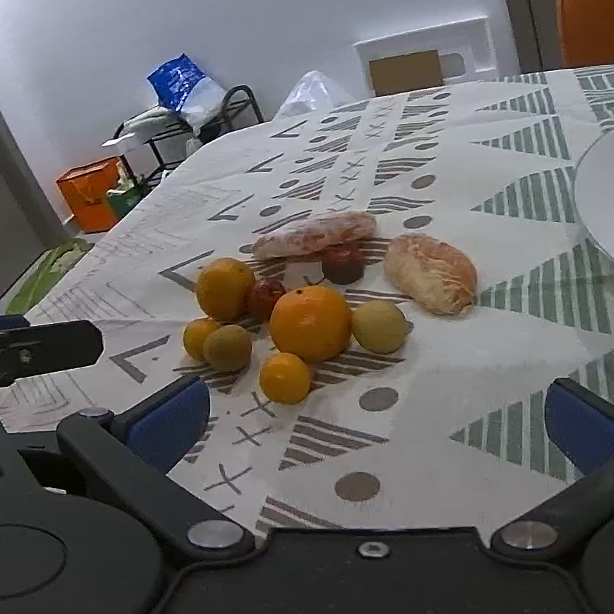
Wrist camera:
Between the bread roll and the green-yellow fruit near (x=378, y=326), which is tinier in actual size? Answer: the green-yellow fruit
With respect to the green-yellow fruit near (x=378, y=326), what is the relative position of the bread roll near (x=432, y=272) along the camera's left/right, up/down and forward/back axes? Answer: right 2.9 cm; up 2.5 cm; forward 2.9 cm
